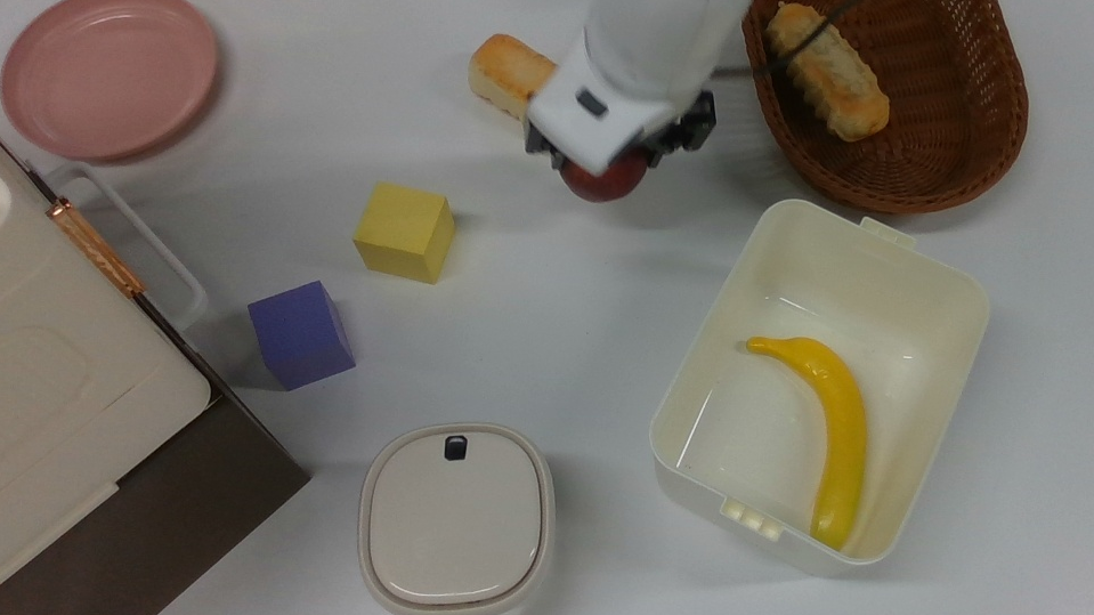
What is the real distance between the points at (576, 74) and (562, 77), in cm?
0.9
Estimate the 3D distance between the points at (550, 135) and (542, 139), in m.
0.130
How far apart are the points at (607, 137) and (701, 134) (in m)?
0.162
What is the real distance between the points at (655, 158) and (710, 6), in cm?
30.9
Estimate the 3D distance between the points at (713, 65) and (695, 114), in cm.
13.6
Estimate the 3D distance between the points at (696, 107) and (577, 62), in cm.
15.1
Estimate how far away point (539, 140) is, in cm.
77.3
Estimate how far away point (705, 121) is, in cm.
76.3
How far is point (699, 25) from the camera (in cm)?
54.3
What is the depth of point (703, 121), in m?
0.766
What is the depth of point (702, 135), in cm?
78.8
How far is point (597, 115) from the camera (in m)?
0.638
